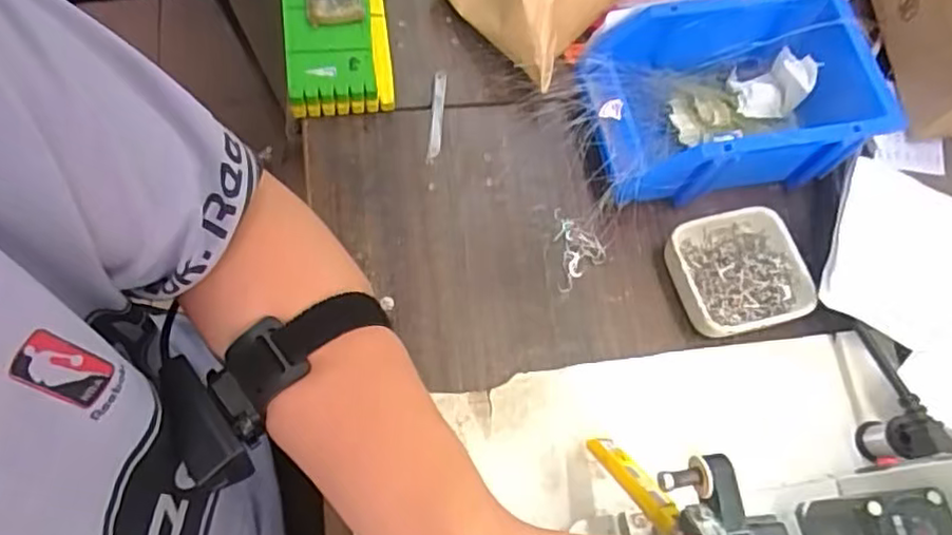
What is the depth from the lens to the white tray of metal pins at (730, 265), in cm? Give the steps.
Edge pixels: (675, 291), (801, 255)
Real size across the line of sight ≈ 9.0 cm
Apparent size = √((801 - 675)² + (291 - 255)²) = 131 px
Focal length ≈ 690 px
Depth = focal length · real size / apparent size = 690 · 9.0 / 131 = 47.4 cm
